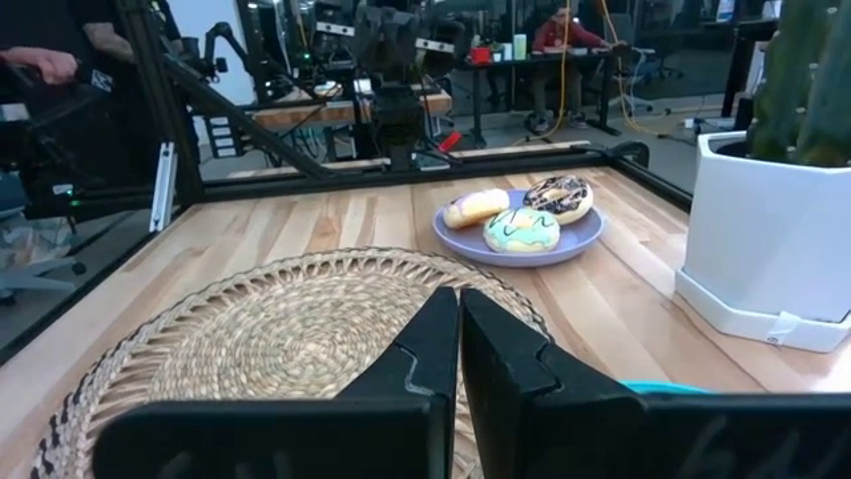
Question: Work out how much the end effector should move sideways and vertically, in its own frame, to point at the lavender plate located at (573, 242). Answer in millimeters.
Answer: Move 153 millimeters right and 115 millimeters down.

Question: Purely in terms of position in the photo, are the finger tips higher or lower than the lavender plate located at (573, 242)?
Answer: In the photo, the finger tips appear lower than the lavender plate located at (573, 242).

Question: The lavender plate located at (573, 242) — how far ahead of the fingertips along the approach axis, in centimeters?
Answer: The lavender plate located at (573, 242): 35.2 centimeters.

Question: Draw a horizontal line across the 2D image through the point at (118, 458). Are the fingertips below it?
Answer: No.

